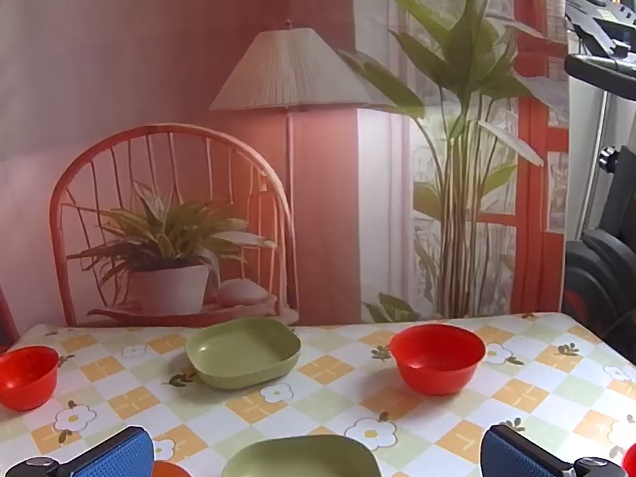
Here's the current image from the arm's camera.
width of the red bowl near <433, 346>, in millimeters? 109
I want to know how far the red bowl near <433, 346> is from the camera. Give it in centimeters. 64.7
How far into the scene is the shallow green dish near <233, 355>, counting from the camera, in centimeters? 70.4
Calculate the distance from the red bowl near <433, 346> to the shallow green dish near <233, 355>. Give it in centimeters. 27.4
